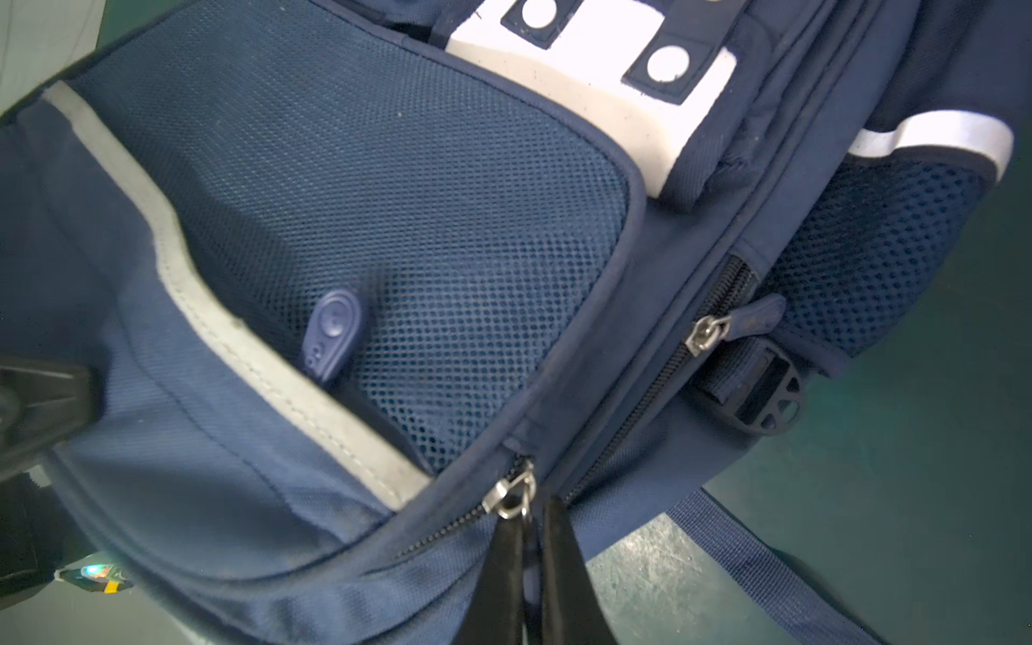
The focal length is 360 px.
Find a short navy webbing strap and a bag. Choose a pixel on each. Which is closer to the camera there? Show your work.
Short navy webbing strap: at (758, 570), depth ≈ 18.9 cm
Bag: at (406, 249), depth ≈ 9.4 cm
Depths: 9.4 < 18.9
Answer: bag
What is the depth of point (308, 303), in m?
0.09
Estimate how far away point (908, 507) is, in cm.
17.0
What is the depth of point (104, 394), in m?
0.09
